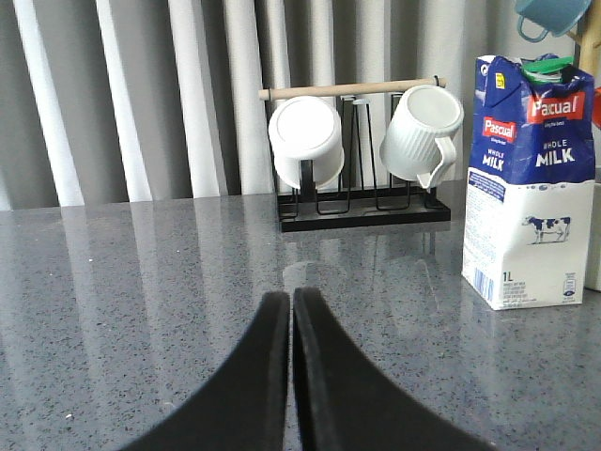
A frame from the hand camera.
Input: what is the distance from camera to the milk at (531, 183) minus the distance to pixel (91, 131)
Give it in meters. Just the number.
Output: -0.414
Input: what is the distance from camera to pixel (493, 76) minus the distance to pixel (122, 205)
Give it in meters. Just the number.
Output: -0.394
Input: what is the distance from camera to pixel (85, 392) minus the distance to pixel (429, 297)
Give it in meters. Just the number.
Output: -0.094
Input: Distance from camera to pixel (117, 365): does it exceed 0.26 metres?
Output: yes
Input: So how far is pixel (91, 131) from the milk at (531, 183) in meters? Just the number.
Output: 0.670
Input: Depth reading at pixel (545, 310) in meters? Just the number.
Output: 0.381
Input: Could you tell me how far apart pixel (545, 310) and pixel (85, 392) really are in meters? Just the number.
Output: 0.356
